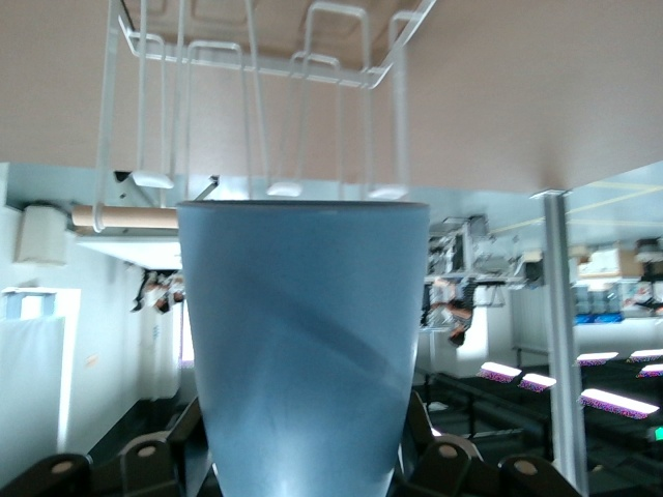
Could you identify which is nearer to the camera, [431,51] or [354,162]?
[431,51]

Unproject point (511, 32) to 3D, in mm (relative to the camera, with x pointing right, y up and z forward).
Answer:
(151, 188, 340)

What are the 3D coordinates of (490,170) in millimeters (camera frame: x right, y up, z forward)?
(284, 151, 731)

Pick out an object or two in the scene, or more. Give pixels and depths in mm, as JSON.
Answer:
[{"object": "cup", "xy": [299, 342], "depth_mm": 106}, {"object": "rack", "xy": [263, 63], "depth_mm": 370}]

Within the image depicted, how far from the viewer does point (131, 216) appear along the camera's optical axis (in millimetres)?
266

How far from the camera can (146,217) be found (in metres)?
0.269

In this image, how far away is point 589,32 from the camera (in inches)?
13.43

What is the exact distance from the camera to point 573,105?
18.60 inches

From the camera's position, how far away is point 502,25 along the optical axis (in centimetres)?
33.1

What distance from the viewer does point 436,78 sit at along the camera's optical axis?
1.348 ft

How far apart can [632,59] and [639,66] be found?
0.021 m

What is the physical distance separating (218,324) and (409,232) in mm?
58

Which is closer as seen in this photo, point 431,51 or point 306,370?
point 306,370

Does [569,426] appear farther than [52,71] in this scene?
Yes

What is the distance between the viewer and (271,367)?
10.8 cm

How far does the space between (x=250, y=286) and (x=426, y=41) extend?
332mm

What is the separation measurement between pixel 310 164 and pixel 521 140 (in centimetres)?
32.5

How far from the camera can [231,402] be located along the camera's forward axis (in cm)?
11.5
